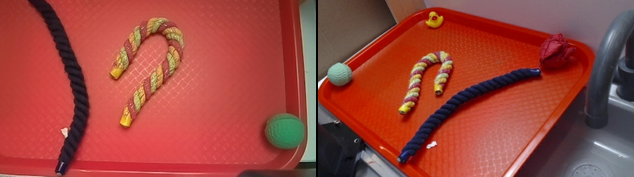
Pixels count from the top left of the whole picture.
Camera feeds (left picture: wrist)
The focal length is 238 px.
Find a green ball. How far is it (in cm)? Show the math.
Position in the image: (284, 131)
Edges: (265, 131), (304, 131)
Span in the image = 304 - 265 = 39 px
True span ~ 4.3 cm
Distance from the camera = focal length * true span / span in the image = 238 * 4.3 / 39 = 26.2 cm
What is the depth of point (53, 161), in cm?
28.4
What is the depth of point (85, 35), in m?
0.300
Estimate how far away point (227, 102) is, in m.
0.293
